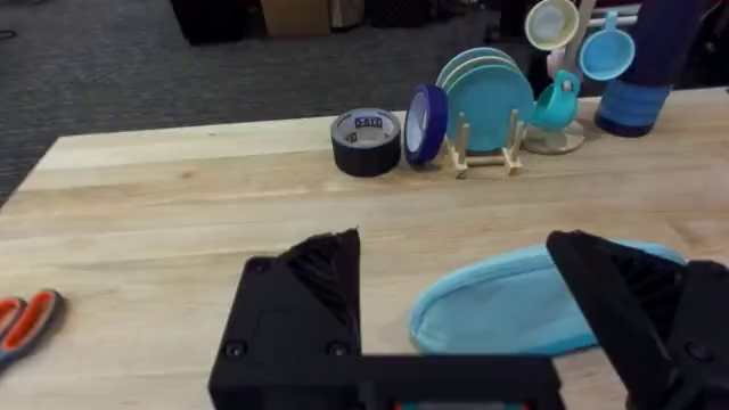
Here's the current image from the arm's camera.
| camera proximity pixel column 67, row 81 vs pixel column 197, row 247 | Pixel column 197, row 247 |
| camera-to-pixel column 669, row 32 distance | 48 centimetres |
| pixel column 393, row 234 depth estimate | 48 centimetres |
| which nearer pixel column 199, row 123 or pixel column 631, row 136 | Pixel column 631, row 136 |
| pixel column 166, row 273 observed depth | 46 centimetres |
